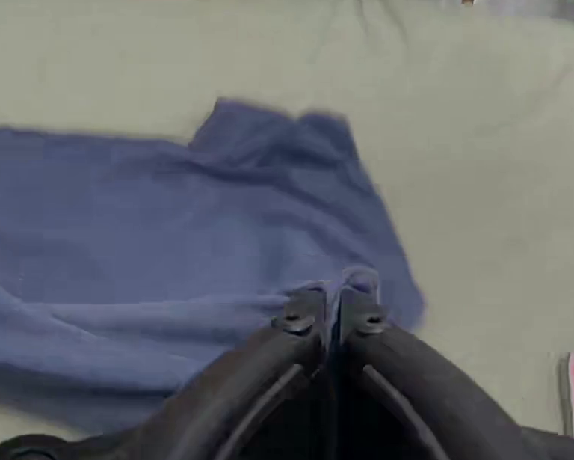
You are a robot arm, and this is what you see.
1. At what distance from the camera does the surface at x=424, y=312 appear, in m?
0.338 m
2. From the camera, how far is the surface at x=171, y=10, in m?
0.779 m
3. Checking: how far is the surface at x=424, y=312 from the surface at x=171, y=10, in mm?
764 mm
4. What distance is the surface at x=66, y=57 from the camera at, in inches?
24.4 in
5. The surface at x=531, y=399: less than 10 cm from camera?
no
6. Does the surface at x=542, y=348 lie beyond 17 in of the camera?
no
